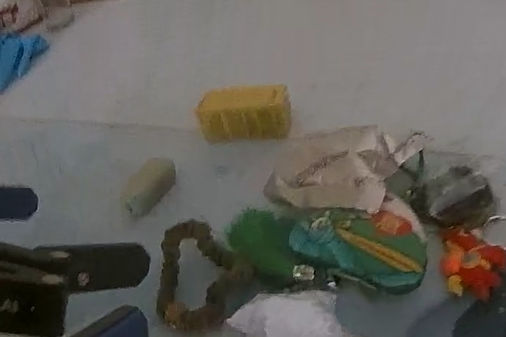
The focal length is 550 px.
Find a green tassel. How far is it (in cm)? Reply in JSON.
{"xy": [260, 246], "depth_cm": 34.2}
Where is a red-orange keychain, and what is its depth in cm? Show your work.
Position in the image: (475, 261)
Endpoints: (442, 259), (504, 269)
Span in pixels = sqrt((504 - 442)^2 + (269 - 259)^2) = 63 px
Actual span: about 3.7 cm
Distance = focal length * actual span / span in pixels = 550 * 3.7 / 63 = 32.3 cm
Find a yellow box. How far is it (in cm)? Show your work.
Position in the image: (245, 112)
Endpoints: (196, 116), (291, 110)
Span in pixels = sqrt((291 - 196)^2 + (116 - 110)^2) = 95 px
Actual span: about 7.8 cm
Distance = focal length * actual span / span in pixels = 550 * 7.8 / 95 = 45.2 cm
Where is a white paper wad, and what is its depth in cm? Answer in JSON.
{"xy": [293, 327], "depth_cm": 27.9}
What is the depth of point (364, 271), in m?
0.295
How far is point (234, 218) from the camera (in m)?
0.374
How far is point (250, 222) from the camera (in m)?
0.361
